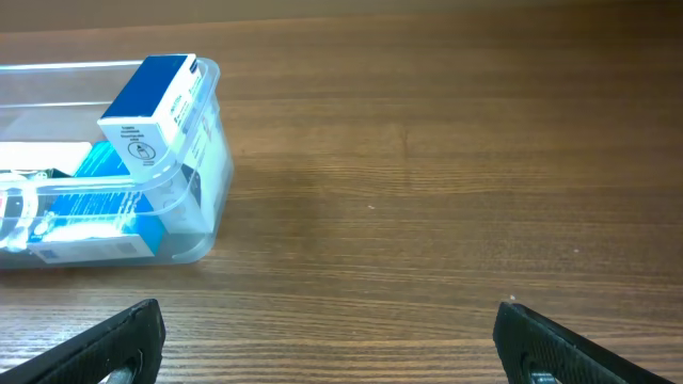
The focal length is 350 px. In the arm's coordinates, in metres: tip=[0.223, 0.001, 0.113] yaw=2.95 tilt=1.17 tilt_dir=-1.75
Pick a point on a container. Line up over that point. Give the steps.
Container: at (58, 96)
Where the gripper would land: below the image
Error right in the image: about -0.226 m
Error up in the image: about 0.198 m
Image right, in the arm's axes = (cos(yaw), sin(yaw)) = (cos(2.95), sin(2.95)) = (-0.982, 0.190)
Image up, in the arm's axes = (-sin(yaw), cos(yaw)) = (-0.190, -0.982)
Move = error right * image right + error up * image up = -0.226 * (-0.982, 0.190) + 0.198 * (-0.190, -0.982) = (0.184, -0.237) m
Target = tip + move = (0.223, 0.001) + (0.184, -0.237) = (0.407, -0.236) m
Distance to move = sqrt(0.184^2 + (-0.237)^2) = 0.300 m
Lined up before the move (within 0.02 m)? 0.300 >= 0.02, so no
